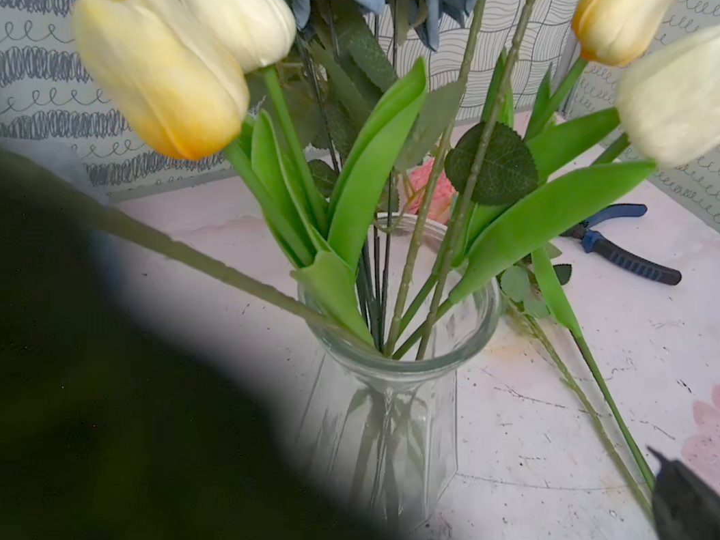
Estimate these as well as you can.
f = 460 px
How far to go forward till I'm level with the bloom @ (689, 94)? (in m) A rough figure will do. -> ~0.08 m.
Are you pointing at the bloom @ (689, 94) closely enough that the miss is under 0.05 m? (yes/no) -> No.
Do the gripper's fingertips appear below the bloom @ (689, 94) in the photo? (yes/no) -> Yes.
